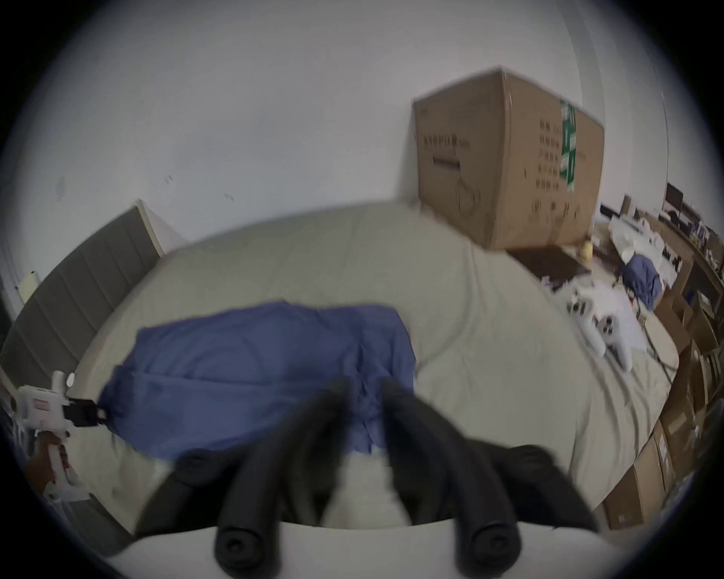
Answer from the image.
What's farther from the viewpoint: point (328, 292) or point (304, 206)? Point (304, 206)
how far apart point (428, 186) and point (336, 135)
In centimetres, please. Approx. 46.5 centimetres
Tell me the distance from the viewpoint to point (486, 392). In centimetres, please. Approx. 23.6 centimetres
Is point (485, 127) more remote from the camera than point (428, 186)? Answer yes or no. No
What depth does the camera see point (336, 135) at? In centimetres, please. Approx. 78.5 centimetres
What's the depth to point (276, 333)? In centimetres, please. Approx. 34.3 centimetres
